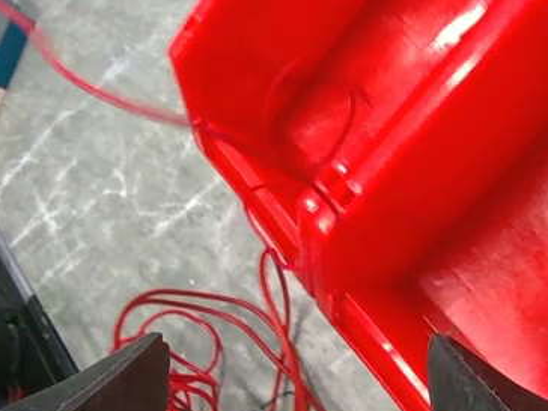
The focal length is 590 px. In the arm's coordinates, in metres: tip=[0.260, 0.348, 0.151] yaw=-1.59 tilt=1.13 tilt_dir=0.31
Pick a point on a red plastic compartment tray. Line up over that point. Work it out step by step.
Red plastic compartment tray: pixel (503, 130)
Going straight down, the gripper lands at: (484, 354)
Offset right in the picture ~ 0.024 m
Offset up in the picture ~ 0.084 m
Picture right, in the arm's axes = (cos(yaw), sin(yaw)) = (cos(-1.59), sin(-1.59)) = (-0.019, -1.000)
Picture up, in the arm's axes = (-sin(yaw), cos(yaw)) = (1.000, -0.019)
Move = offset right * picture right + offset up * picture up = 0.024 * (-0.019, -1.000) + 0.084 * (1.000, -0.019) = (0.084, -0.026) m
Target = tip + move = (0.260, 0.348) + (0.084, -0.026) = (0.344, 0.322) m
Distance to move = sqrt(0.084**2 + (-0.026)**2) = 0.088 m
Lined up before moving (within 0.02 m)? 0.088 >= 0.02, so no
